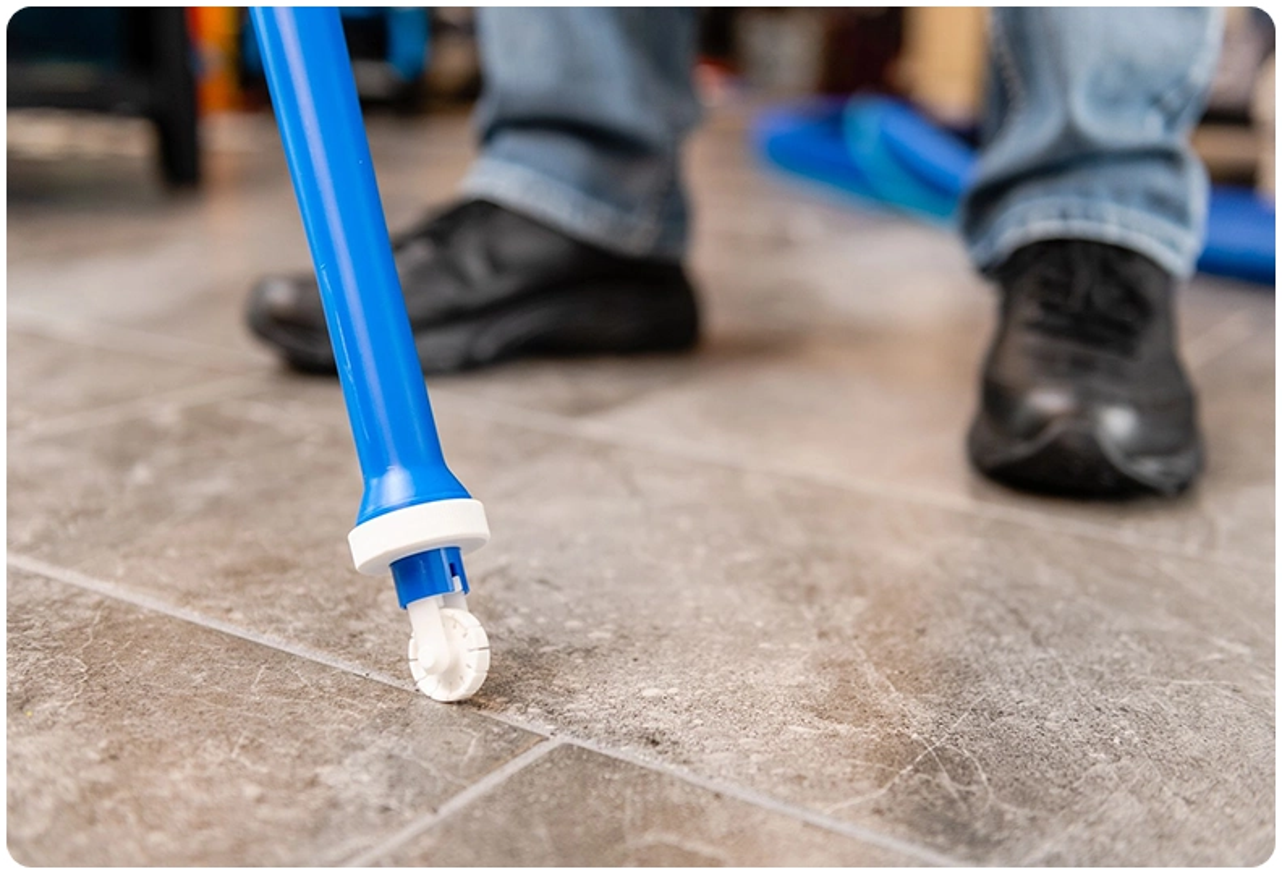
How long is the black shoe at column 497, row 298 at its longest point? Give it in mm. No need to be exact. Tell me briefly. Maybe 278 mm.
what's the real distance the black shoe at column 497, row 298 to the blue plastic tube at column 358, row 279
Give it in mm. No need to be exact. Tell me briefly. Best guess: 466 mm.
How wide should I open the fingers to get around the black shoe at column 497, row 298? Give it in mm. No need to be exact. Tell me briefly. Approximately 98 mm.
Width across the blue plastic tube, please. Give it in mm. No need to be exact. Tell me briefly. About 29 mm, judging by the image.
